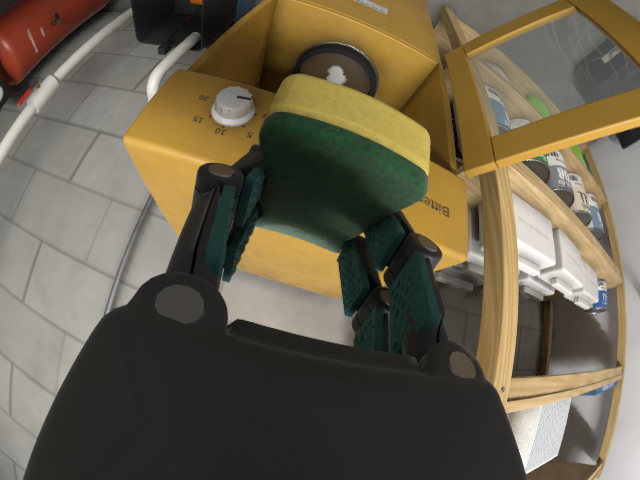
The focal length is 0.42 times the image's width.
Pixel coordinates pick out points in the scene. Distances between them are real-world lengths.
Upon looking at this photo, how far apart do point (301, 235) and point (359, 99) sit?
0.300 feet

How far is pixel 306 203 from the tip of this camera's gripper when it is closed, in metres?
0.013

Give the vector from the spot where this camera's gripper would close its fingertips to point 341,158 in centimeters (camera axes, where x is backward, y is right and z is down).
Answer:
(4.4, 1.2, -2.0)

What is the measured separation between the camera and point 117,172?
613 millimetres

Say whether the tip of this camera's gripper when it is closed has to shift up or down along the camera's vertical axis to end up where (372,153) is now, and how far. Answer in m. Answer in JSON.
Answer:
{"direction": "up", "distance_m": 0.020}

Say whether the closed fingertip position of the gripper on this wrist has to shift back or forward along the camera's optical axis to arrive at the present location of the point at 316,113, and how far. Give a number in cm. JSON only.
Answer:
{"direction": "back", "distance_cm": 4.8}

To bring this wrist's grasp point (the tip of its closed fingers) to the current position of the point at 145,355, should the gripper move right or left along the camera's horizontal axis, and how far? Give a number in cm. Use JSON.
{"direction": "left", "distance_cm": 1.6}

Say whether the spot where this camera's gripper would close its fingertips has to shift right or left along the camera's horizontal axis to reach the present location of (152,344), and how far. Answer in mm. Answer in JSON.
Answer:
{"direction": "left", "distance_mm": 16}

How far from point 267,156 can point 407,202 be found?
5.4 cm

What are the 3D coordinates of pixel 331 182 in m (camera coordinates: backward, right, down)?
(-0.100, 0.004, -0.022)

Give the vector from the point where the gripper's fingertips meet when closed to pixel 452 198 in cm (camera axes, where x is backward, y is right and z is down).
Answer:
(-16.6, 16.7, -4.3)

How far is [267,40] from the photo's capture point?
495mm

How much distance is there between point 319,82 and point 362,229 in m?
0.069

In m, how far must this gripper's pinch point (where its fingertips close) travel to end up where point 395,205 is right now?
0.045

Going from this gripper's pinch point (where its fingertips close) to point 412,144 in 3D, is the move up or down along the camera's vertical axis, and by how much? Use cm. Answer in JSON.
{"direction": "up", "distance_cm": 2.8}

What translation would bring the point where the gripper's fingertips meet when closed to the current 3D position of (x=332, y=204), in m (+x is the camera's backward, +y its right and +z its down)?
(0.014, 0.011, -0.008)

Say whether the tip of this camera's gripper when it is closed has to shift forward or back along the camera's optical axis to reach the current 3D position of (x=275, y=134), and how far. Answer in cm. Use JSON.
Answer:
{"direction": "back", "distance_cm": 4.9}

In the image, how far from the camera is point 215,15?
1.988ft

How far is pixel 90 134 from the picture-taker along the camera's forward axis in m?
0.607

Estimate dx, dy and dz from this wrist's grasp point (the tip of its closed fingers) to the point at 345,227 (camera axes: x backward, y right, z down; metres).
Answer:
(-0.002, 0.018, 0.001)
